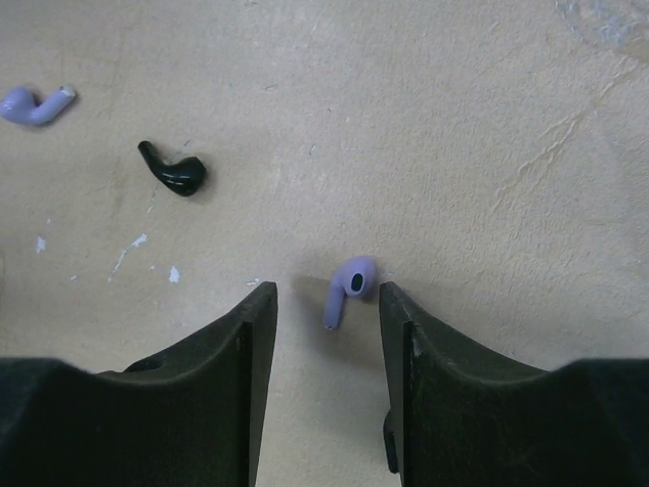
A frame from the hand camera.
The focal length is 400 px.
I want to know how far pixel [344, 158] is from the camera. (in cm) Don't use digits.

Fifteen centimetres.

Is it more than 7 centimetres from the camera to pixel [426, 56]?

Yep.

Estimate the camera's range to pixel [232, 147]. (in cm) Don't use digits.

Sixteen centimetres.

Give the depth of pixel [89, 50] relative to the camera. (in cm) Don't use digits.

Seventeen centimetres.

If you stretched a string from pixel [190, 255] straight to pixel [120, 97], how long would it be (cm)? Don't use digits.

Seven centimetres.

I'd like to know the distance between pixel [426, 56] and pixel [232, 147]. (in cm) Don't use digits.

Eight centimetres.

